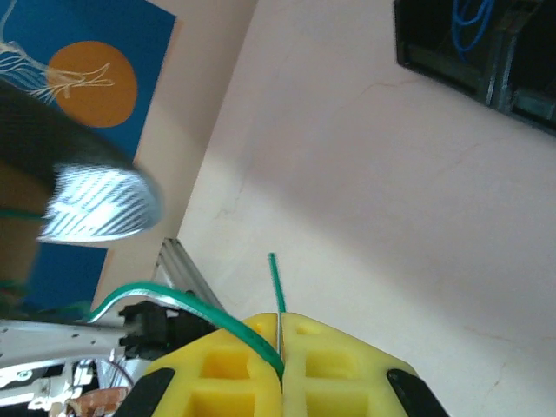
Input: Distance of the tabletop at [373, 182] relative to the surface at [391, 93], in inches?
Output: 4.2 in.
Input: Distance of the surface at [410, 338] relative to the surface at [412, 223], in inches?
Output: 4.4 in.
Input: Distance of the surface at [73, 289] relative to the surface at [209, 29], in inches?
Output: 26.6 in.
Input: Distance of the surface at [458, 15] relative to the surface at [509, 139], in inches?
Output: 4.7 in.
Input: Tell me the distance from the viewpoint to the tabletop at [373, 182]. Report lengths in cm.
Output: 39.4 cm.
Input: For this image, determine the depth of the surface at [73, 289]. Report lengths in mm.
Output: 800 mm.
